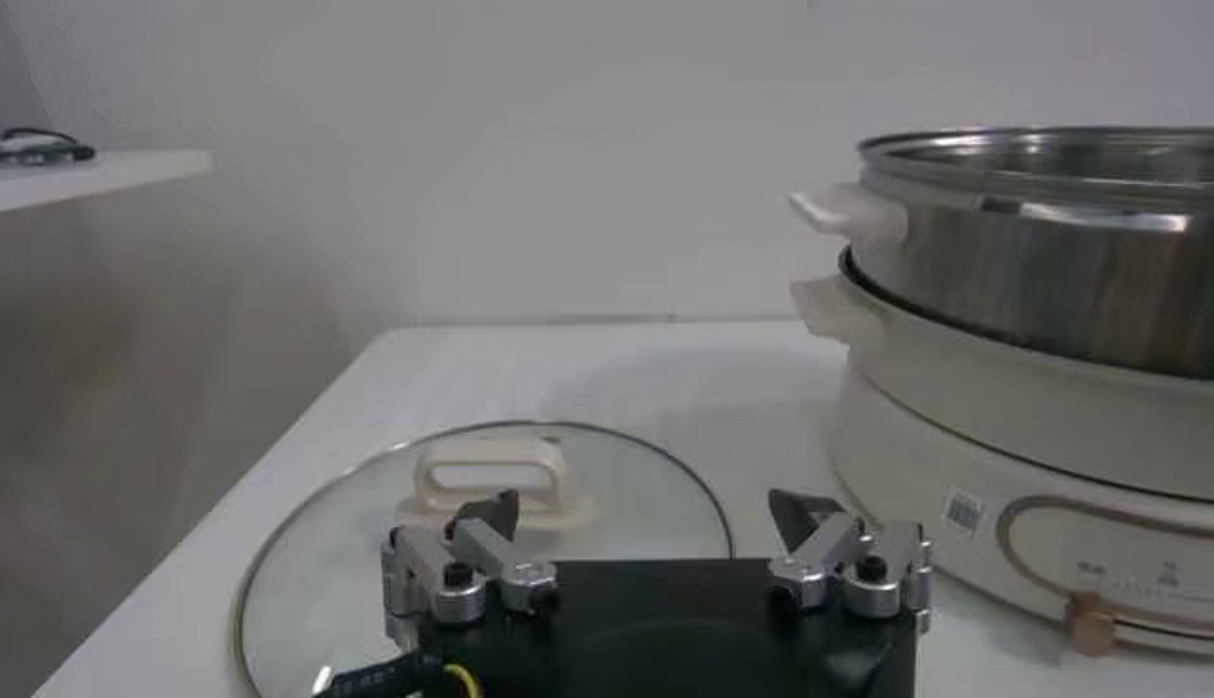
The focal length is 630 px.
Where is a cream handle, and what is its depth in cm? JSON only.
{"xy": [845, 211], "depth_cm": 32.6}
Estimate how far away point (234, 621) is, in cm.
33.3
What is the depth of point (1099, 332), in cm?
25.2
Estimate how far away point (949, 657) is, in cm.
30.0
